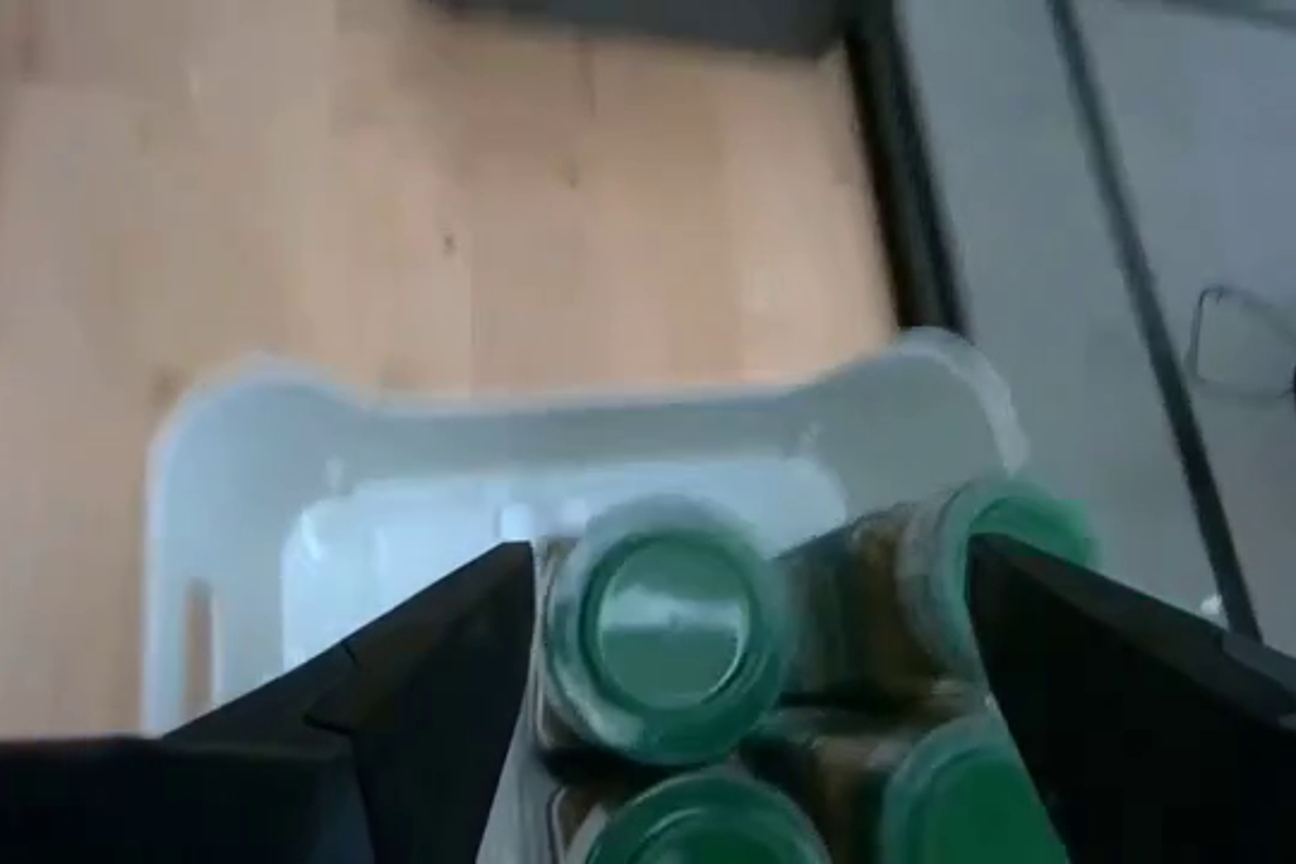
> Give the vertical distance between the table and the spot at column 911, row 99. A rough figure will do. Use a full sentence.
Measured up from the table, the spot at column 911, row 99 is at 0.02 m.
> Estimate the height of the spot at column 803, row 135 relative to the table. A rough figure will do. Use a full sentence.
The spot at column 803, row 135 is 0.00 m above the table.
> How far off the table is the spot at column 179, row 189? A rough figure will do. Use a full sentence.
Measured up from the table, the spot at column 179, row 189 is at 0.00 m.
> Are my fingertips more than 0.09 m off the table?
Yes
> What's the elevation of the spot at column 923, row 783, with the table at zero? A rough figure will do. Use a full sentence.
Measured up from the table, the spot at column 923, row 783 is at 0.11 m.
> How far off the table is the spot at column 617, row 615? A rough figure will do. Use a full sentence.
Relative to the table, the height of the spot at column 617, row 615 is 0.11 m.
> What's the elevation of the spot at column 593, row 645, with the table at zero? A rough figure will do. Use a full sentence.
Relative to the table, the height of the spot at column 593, row 645 is 0.11 m.
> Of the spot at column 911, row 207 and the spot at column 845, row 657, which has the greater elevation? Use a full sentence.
Of the spot at column 911, row 207 and the spot at column 845, row 657, the spot at column 845, row 657 is higher.
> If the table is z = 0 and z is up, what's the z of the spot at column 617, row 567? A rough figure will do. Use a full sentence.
The spot at column 617, row 567 is 0.11 m above the table.
